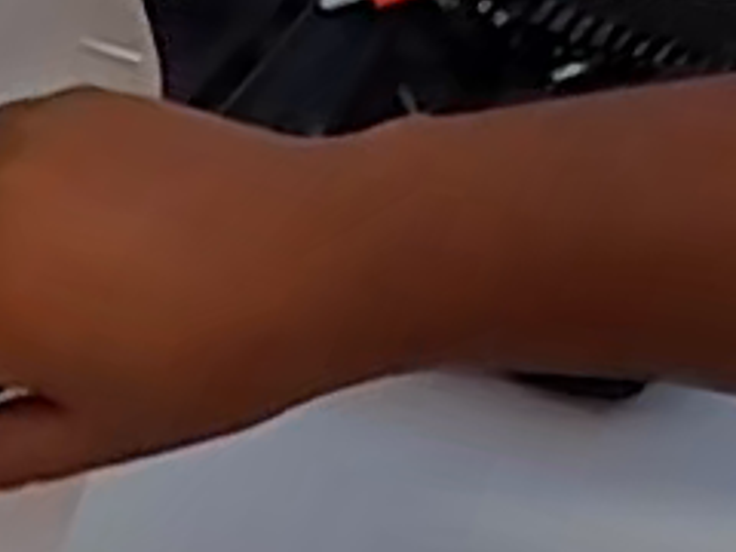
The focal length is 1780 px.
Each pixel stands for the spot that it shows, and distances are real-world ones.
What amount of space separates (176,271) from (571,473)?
210 mm

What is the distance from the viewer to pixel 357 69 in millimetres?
682

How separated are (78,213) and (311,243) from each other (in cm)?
4.5

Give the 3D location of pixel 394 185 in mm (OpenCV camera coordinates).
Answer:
(5, -17, 350)

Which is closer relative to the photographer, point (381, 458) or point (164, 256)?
point (164, 256)

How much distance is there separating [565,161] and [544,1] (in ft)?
1.157

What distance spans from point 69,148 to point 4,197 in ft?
0.066

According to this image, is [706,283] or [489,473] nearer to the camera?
[706,283]

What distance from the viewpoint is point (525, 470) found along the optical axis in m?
0.517

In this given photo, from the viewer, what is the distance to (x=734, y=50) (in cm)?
67.8

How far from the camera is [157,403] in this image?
14.05 inches

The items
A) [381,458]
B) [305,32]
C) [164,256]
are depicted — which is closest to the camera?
[164,256]

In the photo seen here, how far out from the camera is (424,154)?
35.5 cm

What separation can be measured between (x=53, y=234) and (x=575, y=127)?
10.5 centimetres

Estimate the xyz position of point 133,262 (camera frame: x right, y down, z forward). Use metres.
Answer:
(-0.044, -0.003, 0.337)

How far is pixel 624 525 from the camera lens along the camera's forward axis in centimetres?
52.0

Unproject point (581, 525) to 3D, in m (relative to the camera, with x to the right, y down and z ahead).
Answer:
(0.061, 0.072, 0.521)

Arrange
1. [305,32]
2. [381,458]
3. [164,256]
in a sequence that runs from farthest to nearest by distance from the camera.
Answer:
1. [305,32]
2. [381,458]
3. [164,256]

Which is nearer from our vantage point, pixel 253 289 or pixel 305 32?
pixel 253 289

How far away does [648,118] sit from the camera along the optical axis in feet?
1.199

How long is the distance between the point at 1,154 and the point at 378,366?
0.088 meters

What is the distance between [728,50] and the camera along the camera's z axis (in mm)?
679

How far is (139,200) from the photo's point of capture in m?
0.342
